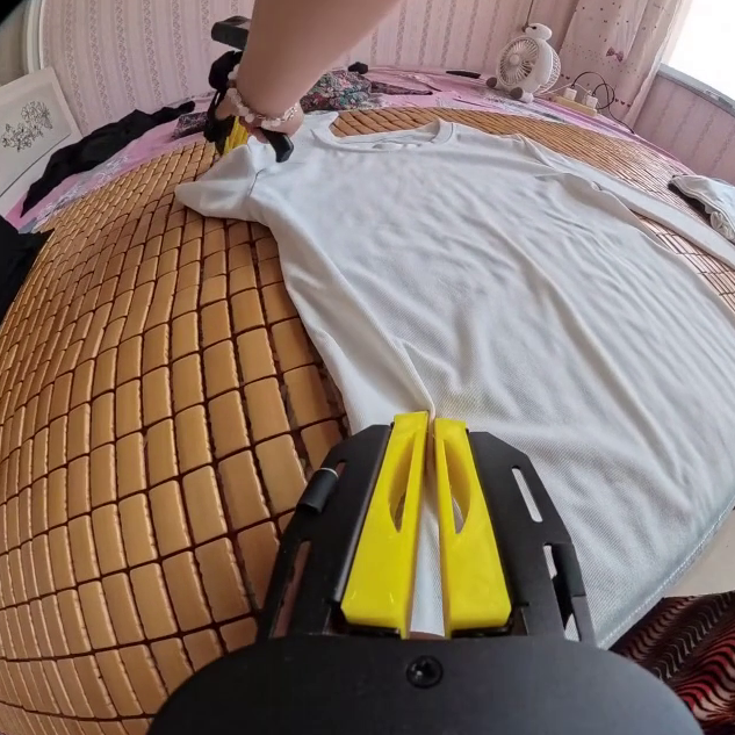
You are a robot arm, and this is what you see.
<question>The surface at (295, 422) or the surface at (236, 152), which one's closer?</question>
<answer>The surface at (295, 422).</answer>
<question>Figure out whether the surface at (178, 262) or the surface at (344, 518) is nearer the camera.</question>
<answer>The surface at (344, 518).</answer>
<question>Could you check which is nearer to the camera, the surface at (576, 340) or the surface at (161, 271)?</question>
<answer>The surface at (576, 340).</answer>
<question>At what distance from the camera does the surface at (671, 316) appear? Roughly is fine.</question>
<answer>21 cm.</answer>
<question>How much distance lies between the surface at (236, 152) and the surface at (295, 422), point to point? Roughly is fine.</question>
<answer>33 cm.</answer>
